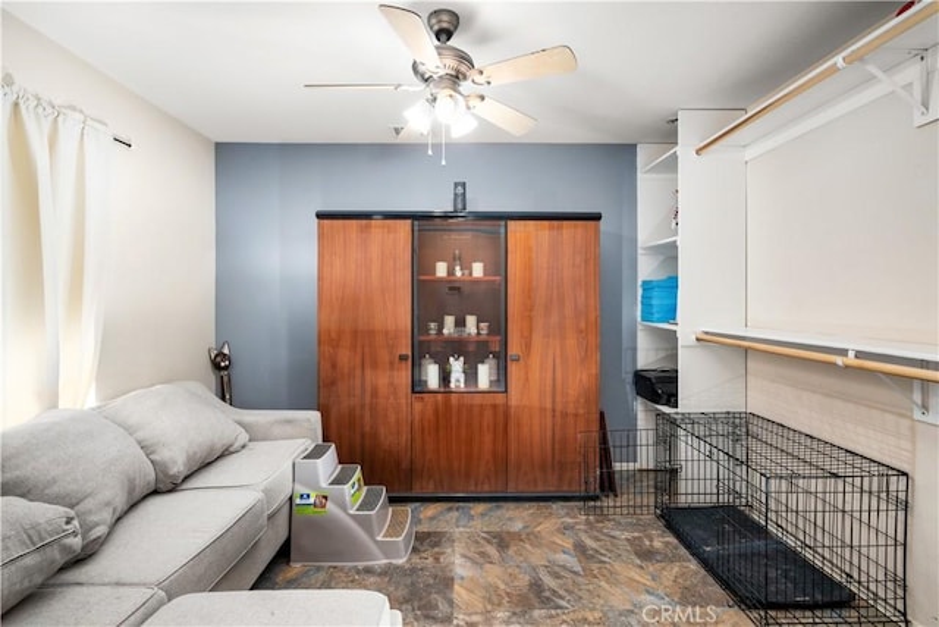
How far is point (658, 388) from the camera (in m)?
3.129
